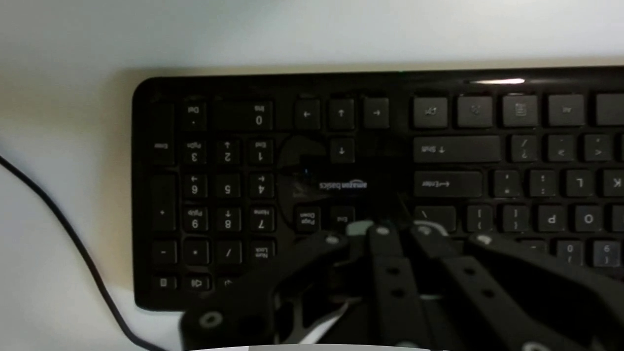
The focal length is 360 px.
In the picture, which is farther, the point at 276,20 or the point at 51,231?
the point at 51,231

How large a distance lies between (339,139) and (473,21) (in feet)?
0.338

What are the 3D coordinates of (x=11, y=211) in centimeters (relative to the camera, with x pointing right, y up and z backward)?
(-19.5, -2.3, -23.5)

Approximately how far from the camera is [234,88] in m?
0.207

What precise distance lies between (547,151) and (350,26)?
129mm

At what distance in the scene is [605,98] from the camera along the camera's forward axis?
0.190 meters

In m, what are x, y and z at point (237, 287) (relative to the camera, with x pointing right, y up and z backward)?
(-0.020, -0.030, -0.097)

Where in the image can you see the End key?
(342,219)

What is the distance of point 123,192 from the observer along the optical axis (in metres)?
0.229

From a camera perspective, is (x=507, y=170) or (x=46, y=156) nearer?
(x=507, y=170)

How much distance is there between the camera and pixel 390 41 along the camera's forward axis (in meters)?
0.211

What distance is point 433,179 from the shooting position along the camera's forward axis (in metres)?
0.198

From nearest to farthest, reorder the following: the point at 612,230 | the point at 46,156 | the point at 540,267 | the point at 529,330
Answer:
1. the point at 529,330
2. the point at 540,267
3. the point at 612,230
4. the point at 46,156

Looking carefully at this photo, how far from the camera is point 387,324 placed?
0.247 ft

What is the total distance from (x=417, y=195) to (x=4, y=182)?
0.258 metres

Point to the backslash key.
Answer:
(435, 219)

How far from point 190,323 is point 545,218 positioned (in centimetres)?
19.0

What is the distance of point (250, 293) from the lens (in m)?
0.095

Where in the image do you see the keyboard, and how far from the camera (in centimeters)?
(456, 150), 19.6 centimeters

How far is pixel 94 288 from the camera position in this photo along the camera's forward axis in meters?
0.236
